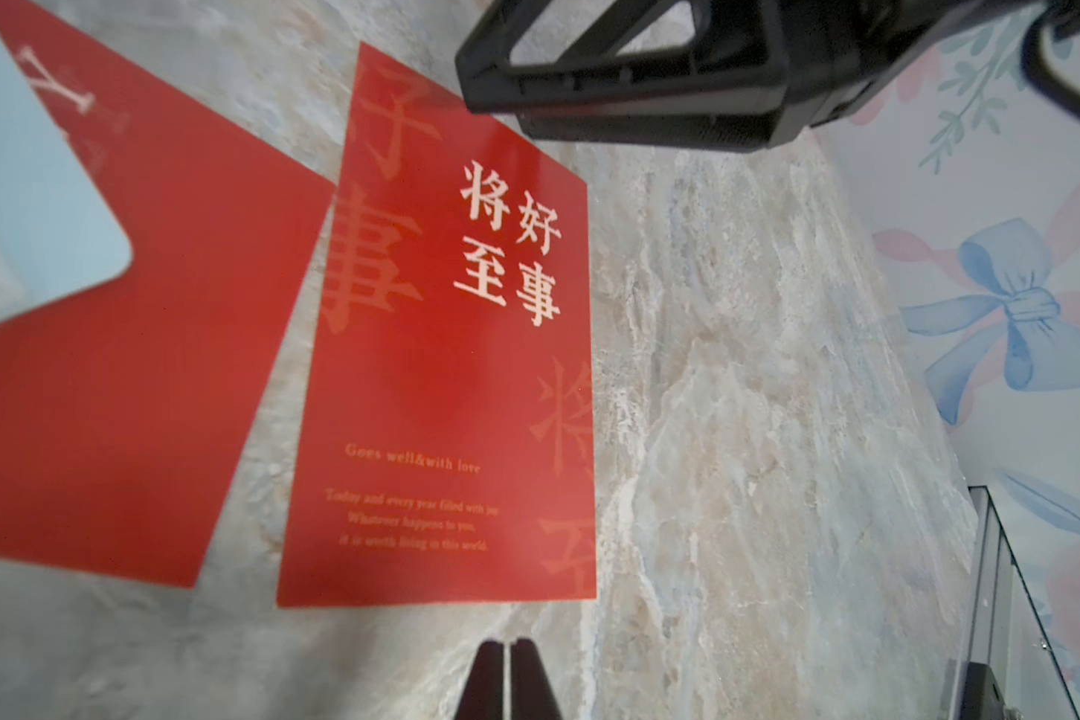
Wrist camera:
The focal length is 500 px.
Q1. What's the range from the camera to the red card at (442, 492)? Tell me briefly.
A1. In this image, the depth of the red card at (442, 492) is roughly 12.9 centimeters.

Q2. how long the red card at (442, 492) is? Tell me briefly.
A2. Measured along its longest side, the red card at (442, 492) is about 14.5 centimeters.

